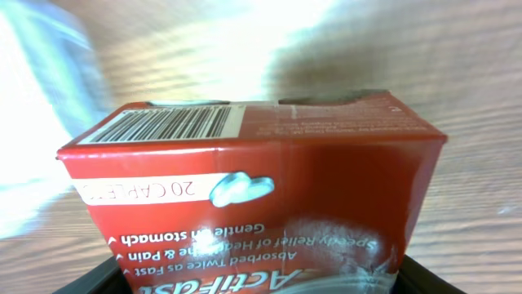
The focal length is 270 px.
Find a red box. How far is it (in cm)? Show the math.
Pixel: (253, 197)
Opposite edges: (79, 192), (425, 192)
Size in the image = 425 - 79 = 346 px
True size: about 6.9 cm
Depth = focal length * true size / size in the image = 270 * 6.9 / 346 = 5.4 cm
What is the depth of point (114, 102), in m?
0.210
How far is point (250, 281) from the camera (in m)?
0.063
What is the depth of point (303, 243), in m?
0.058
